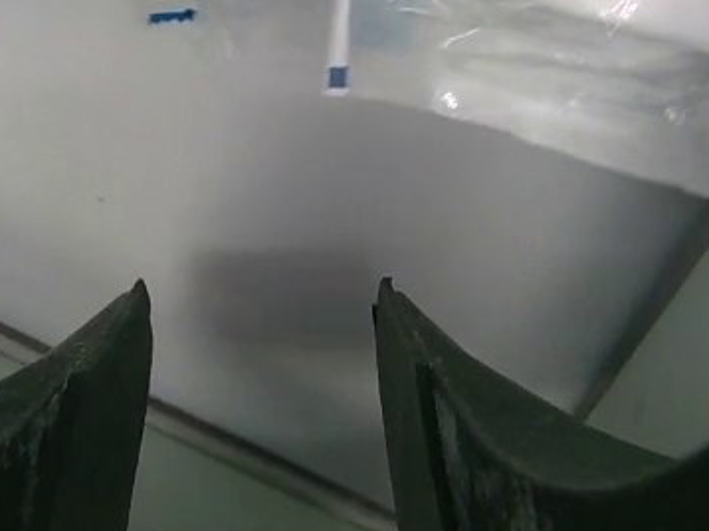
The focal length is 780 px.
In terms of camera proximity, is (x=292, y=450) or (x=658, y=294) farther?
(x=292, y=450)

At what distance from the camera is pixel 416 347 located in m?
0.114

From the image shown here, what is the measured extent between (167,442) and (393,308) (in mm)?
79

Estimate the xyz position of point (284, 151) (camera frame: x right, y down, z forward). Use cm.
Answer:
(-1.5, -2.4, 15.9)

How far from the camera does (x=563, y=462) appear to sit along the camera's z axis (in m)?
0.073

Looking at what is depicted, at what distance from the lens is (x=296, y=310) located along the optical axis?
6.87 inches

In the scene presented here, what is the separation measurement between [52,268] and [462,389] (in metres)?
0.116

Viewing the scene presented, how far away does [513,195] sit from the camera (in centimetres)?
15.9

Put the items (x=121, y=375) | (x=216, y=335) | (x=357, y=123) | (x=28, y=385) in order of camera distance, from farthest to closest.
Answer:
(x=216, y=335), (x=357, y=123), (x=121, y=375), (x=28, y=385)

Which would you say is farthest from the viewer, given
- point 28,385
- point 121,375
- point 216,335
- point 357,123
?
point 216,335

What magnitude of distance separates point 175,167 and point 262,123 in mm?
22

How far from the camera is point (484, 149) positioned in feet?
0.507

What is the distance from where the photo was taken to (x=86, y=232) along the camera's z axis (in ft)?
0.563

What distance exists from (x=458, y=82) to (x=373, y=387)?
78 millimetres

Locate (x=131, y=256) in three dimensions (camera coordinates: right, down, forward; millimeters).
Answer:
(-50, -2, 173)

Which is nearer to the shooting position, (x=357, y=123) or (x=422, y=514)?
(x=422, y=514)

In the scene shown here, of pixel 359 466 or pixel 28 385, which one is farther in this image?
pixel 359 466

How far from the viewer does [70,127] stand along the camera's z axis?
0.161 meters

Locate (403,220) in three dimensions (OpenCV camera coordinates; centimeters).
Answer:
(1.0, -0.9, 16.3)

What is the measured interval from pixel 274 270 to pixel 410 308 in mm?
45

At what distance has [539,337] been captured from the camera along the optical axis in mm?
172

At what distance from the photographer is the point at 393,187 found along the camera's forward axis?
160mm

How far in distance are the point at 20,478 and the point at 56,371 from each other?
2.7 cm
